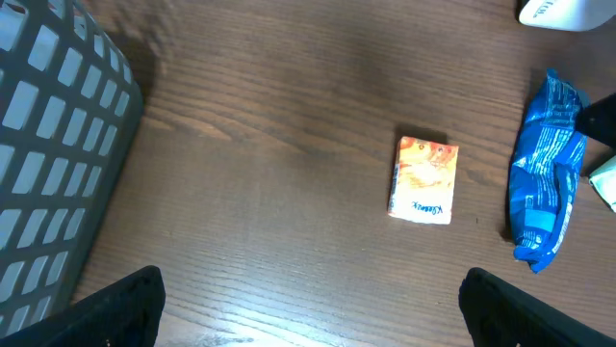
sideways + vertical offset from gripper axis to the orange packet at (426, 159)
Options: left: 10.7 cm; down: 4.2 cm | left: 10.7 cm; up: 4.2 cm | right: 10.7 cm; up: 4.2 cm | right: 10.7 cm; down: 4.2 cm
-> right: 10.7 cm; down: 4.2 cm
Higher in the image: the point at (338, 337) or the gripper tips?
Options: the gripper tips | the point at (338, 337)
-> the gripper tips
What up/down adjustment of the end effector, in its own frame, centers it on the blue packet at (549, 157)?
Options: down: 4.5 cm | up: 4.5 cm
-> down: 4.5 cm
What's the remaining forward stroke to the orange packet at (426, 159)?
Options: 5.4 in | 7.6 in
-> 7.6 in
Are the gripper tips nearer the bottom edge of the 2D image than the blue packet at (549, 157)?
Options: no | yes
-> yes
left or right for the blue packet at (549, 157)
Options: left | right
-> right
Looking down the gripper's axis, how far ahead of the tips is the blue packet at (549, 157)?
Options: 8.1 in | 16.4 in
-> 8.1 in
